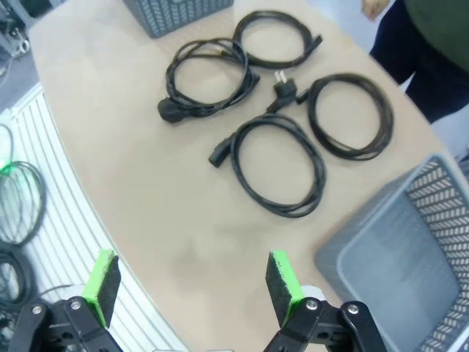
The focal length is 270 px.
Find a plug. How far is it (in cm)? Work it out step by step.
Pixel: (286, 88)
Endpoints: (275, 91), (295, 96)
Apparent size = sqrt((295 - 275)^2 + (96 - 91)^2) = 21 px
True size ≈ 3.4 cm
Depth = focal length * true size / apparent size = 270 * 3.4 / 21 = 43.7 cm
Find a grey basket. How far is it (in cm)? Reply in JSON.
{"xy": [398, 257], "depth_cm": 37.1}
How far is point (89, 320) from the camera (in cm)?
7.2
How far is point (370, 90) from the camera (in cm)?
44.2
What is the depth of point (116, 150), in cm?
41.3
